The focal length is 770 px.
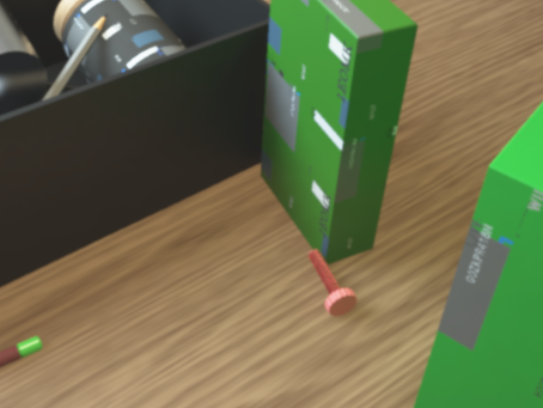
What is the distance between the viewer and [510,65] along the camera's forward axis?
688 mm

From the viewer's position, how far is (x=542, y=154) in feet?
0.980

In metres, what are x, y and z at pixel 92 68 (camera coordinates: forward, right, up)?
(0.526, -0.122, 0.093)

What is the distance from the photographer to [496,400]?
1.199 feet

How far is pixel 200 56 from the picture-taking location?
1.543ft

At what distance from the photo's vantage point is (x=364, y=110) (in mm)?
423

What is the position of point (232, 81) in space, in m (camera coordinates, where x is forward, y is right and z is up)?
(0.502, -0.025, 0.080)

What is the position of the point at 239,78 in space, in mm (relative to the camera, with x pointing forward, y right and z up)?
(505, -21, 83)

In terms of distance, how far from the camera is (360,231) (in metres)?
0.498

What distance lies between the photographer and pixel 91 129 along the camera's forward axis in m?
0.450

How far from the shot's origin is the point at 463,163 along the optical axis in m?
0.587

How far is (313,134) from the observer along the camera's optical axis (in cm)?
46.3
